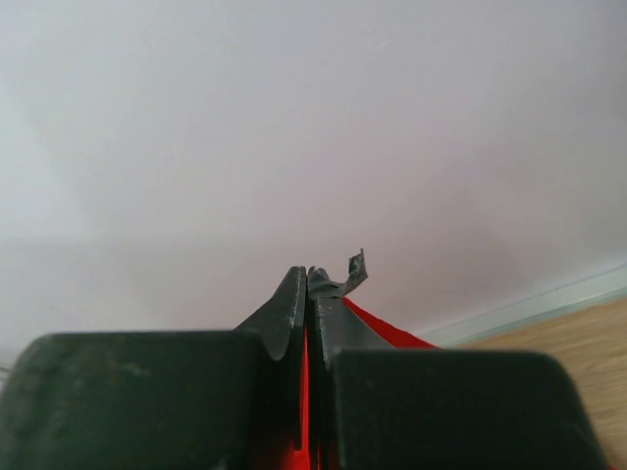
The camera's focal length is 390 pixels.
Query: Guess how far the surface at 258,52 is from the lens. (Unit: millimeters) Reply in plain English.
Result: The range from the camera to the surface at 258,52 is 264mm.
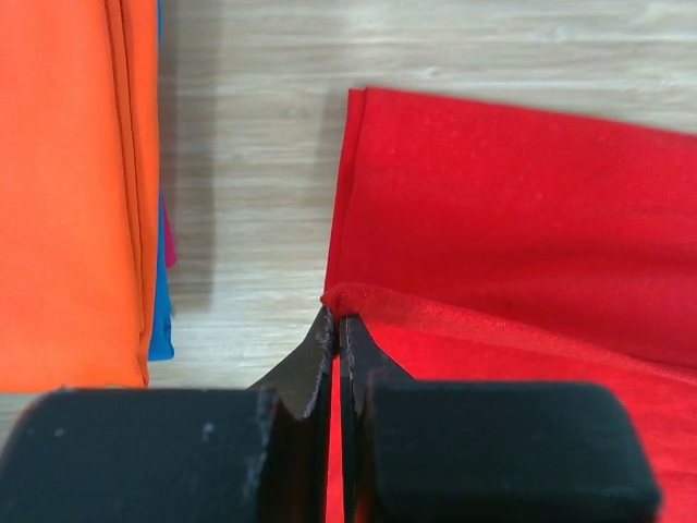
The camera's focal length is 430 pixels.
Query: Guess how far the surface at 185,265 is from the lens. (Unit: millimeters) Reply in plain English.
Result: The range from the camera to the surface at 185,265 is 229mm.
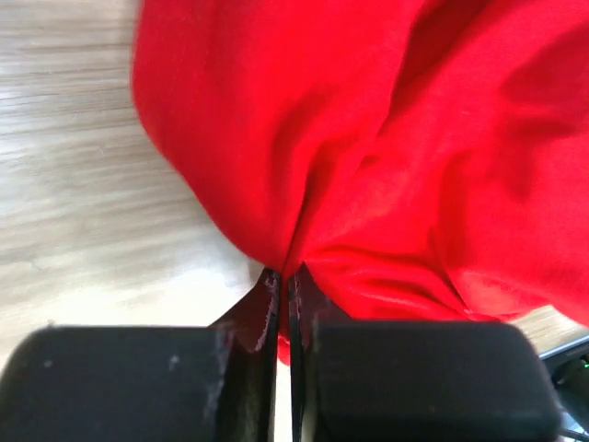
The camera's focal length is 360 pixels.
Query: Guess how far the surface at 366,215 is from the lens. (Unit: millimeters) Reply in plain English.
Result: The range from the camera to the surface at 366,215 is 153mm.
